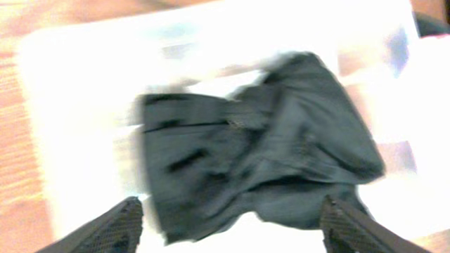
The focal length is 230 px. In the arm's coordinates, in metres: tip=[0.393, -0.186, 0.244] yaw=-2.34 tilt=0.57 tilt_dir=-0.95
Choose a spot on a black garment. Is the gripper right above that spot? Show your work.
Black garment: pixel (269, 150)
Going straight down, the gripper lands at: (206, 168)
Offset right in the picture ~ 0.077 m
Offset up in the picture ~ 0.026 m
Picture right, in the arm's axes = (cos(yaw), sin(yaw)) = (cos(-2.34), sin(-2.34)) = (-0.696, -0.718)
Picture up, in the arm's axes = (-sin(yaw), cos(yaw)) = (0.718, -0.696)
Move = offset right * picture right + offset up * picture up = 0.077 * (-0.696, -0.718) + 0.026 * (0.718, -0.696) = (-0.035, -0.073) m
Goal = tip + move = (0.393, -0.186) + (-0.035, -0.073) = (0.358, -0.259) m
Distance to move = sqrt((-0.035)**2 + (-0.073)**2) = 0.081 m
Lined up (within 0.02 m)? 0.081 >= 0.02, so no
